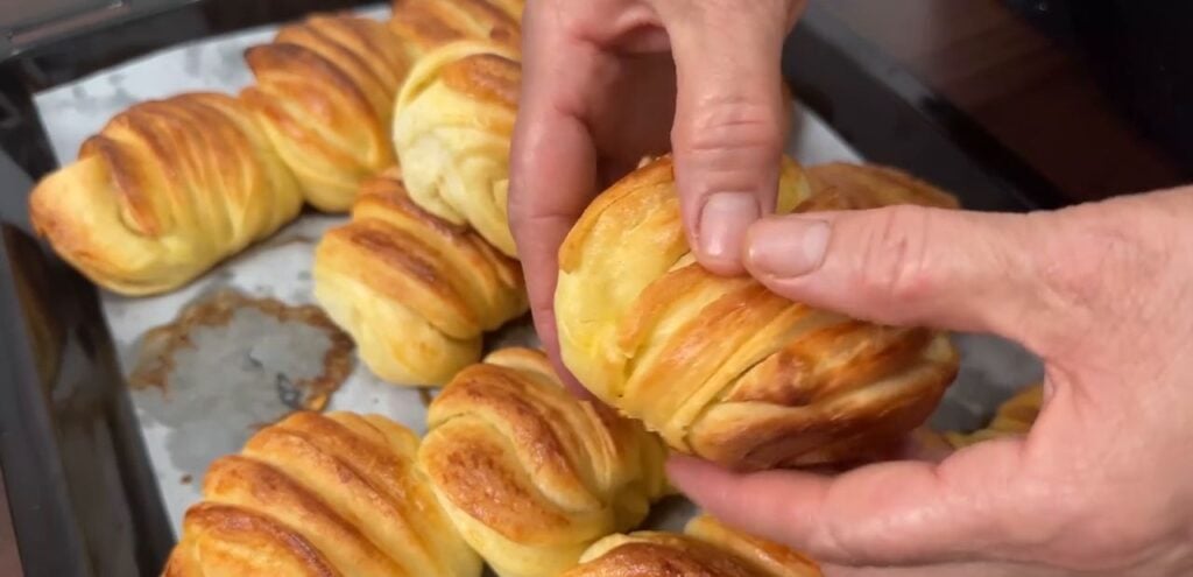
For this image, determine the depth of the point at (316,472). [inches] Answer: 19.2
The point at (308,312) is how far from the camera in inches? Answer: 23.1
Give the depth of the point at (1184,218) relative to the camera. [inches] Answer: 14.0
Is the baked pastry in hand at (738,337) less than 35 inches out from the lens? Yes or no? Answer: Yes
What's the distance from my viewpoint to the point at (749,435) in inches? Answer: 15.7
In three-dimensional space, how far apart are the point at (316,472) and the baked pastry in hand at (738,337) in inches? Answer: 5.9
